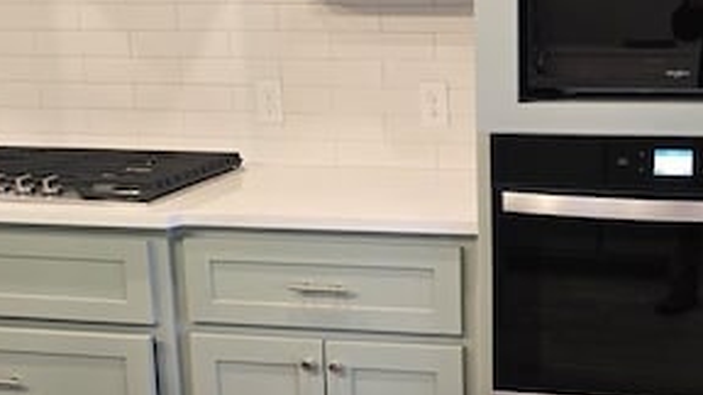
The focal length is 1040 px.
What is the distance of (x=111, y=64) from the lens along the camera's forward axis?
123 inches

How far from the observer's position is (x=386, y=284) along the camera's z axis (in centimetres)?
230

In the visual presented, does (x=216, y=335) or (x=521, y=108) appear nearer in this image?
(x=521, y=108)

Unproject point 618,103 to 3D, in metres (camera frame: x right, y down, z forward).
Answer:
(0.52, -0.18, 1.98)

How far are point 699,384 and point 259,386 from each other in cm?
101

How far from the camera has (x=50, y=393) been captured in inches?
102

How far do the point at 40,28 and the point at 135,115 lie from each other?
1.21 feet

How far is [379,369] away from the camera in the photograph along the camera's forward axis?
2341 millimetres

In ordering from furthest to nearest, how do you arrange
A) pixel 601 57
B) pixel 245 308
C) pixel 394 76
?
1. pixel 394 76
2. pixel 245 308
3. pixel 601 57

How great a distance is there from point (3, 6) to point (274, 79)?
2.73 ft

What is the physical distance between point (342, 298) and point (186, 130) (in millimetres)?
979

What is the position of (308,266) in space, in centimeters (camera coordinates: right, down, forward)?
(-9, 16, 235)

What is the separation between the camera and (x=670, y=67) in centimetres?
196

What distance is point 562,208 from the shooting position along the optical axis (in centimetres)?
203

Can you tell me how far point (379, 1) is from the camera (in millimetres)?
2855

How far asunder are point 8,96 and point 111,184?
876mm

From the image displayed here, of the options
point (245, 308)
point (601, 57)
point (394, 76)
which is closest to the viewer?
point (601, 57)

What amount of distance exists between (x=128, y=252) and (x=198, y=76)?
79 cm

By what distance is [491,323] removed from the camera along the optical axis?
7.07ft

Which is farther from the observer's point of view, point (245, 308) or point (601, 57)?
point (245, 308)

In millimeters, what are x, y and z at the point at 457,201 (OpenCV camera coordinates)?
(249, 9, 2423)

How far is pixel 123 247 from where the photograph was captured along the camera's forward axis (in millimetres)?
2436
